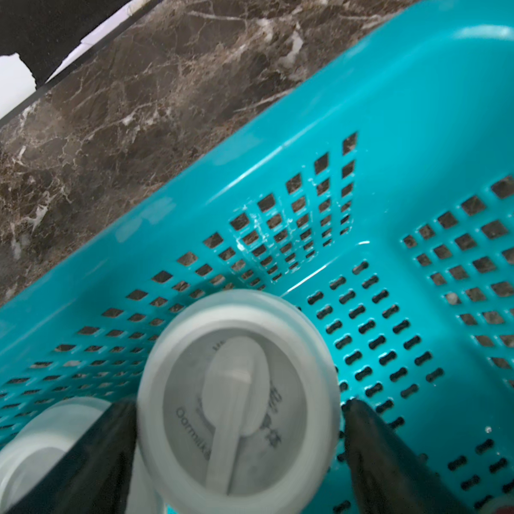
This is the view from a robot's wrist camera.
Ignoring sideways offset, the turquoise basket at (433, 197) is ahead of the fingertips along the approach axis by 0.054 metres.
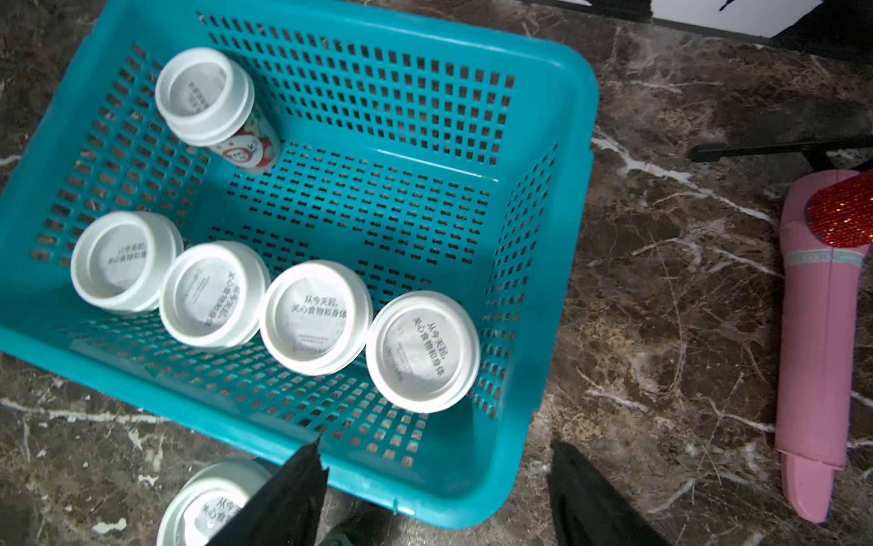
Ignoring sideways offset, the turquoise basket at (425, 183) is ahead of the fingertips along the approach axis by 0.238 metres.
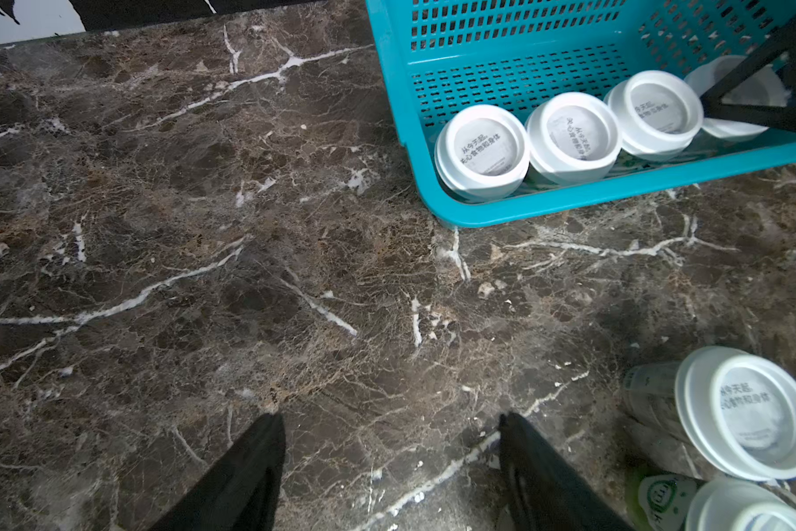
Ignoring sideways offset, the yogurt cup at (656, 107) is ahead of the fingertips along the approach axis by 0.210 metres.
